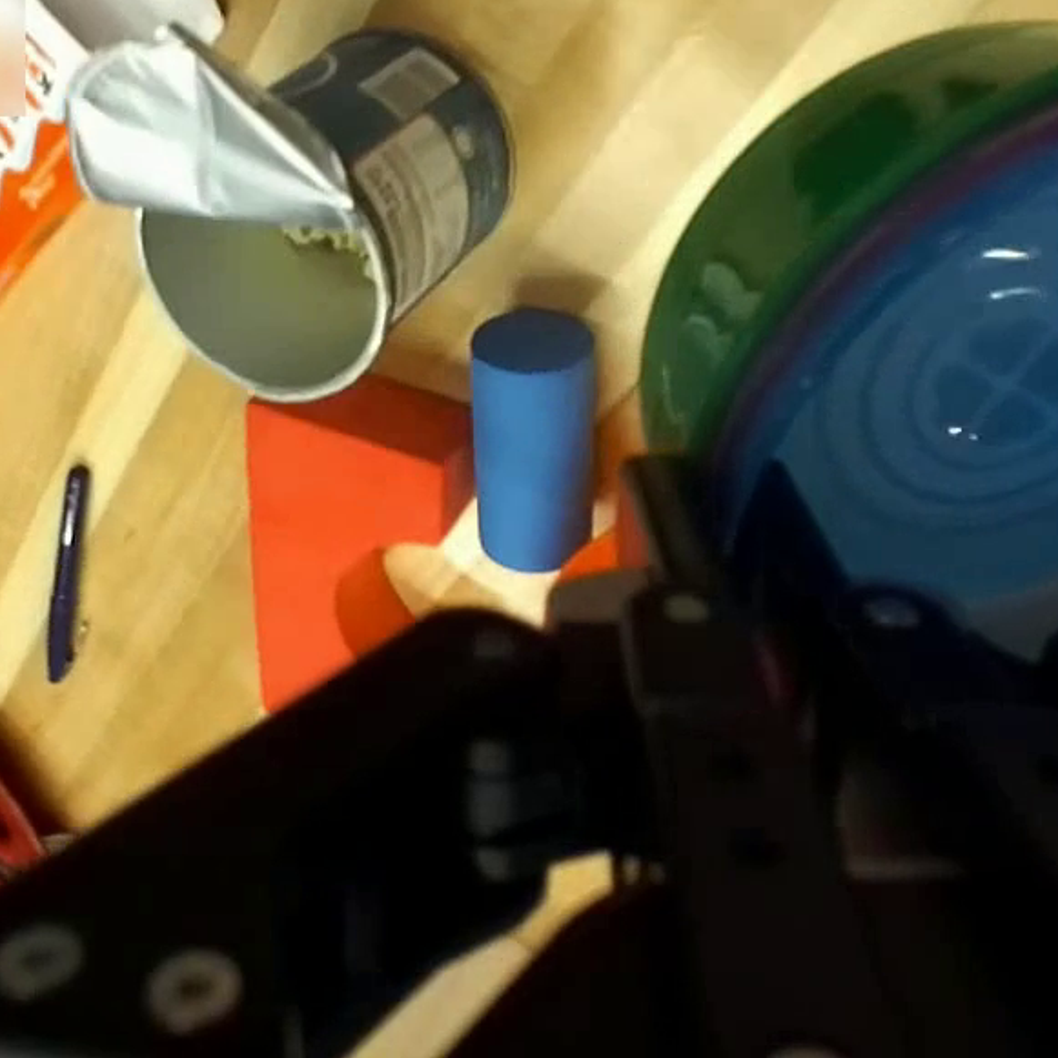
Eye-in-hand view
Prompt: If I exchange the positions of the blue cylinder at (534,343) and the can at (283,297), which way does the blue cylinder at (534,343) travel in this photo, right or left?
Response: left

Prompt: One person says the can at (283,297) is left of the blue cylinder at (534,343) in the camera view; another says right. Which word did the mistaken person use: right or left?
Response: right

